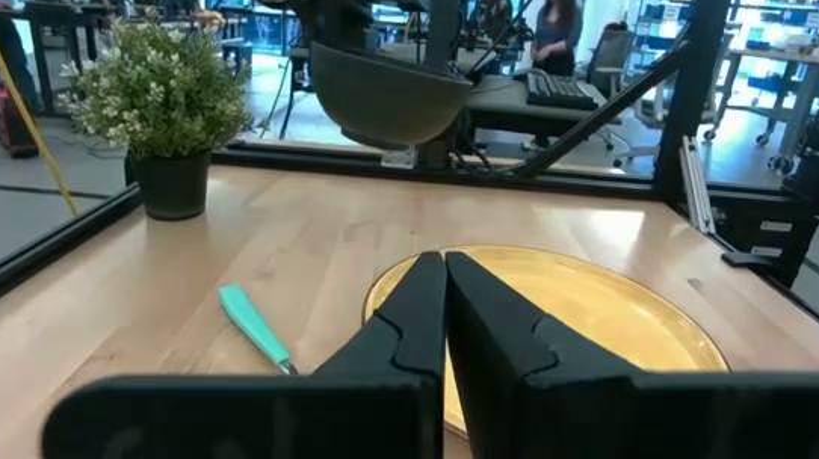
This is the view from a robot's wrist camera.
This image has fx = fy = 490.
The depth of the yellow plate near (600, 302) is 44 cm.
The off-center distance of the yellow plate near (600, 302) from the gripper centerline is 17 cm right.
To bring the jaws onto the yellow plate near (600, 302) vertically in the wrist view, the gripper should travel 19 cm down.
